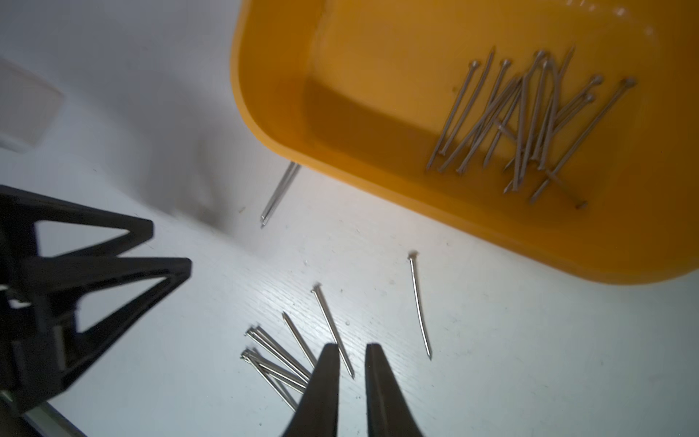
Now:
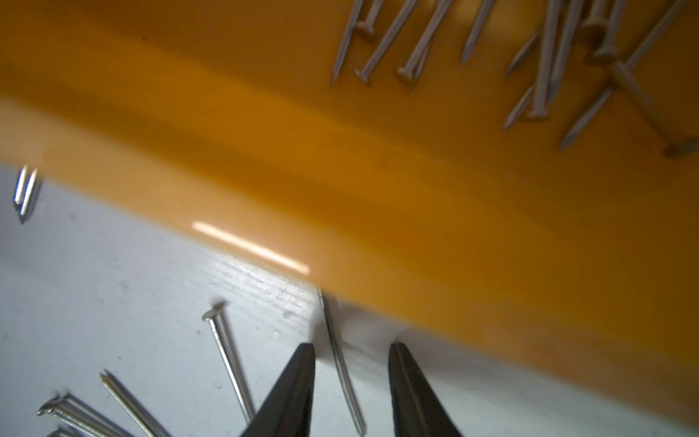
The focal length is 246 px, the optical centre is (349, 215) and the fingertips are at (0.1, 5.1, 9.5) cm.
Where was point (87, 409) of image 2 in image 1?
[267, 336]
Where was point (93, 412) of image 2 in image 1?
[270, 338]
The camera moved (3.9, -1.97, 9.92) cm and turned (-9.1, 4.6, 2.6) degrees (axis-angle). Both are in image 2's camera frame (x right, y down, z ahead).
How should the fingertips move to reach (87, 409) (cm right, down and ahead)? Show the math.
Same point in image 1: (267, 336)
Lens distortion: small
Without the rotation = (267, 336) rotated by (9.1, -4.6, -2.6) degrees = (255, 297)
Parallax in x = 255 - 87 = 168 px
Pixels from centre = 255 - 349 = -94 px
Depth = (focal length * move right - pixels from centre * move ahead) / parallax = (246 * 3.9 - (-94) * 9.92) / 168 = (959.4 - (-932.48)) / 168 = 1891.88 / 168 = 11.3 cm
Right of the camera: about -12.1 cm
Down from the camera: about 8.3 cm
Offset = (right, down, depth) - fingertips = (-12.1, 8.3, 11.3) - (0.1, 5.1, 9.5) = (-12.2, 3.2, 1.8) cm
Between the fingers? no
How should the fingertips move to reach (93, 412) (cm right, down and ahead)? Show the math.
Same point in image 1: (270, 338)
Lens distortion: small
Without the rotation = (270, 338) rotated by (9.1, -4.6, -2.6) degrees = (258, 299)
Parallax in x = 258 - 93 = 165 px
Pixels from centre = 258 - 349 = -91 px
Depth = (focal length * move right - pixels from centre * move ahead) / parallax = (246 * 3.9 - (-91) * 9.92) / 165 = (959.4 - (-902.72)) / 165 = 1862.12 / 165 = 11.3 cm
Right of the camera: about -11.8 cm
Down from the camera: about 8.4 cm
Offset = (right, down, depth) - fingertips = (-11.8, 8.4, 11.3) - (0.1, 5.1, 9.5) = (-11.9, 3.3, 1.8) cm
Between the fingers? no
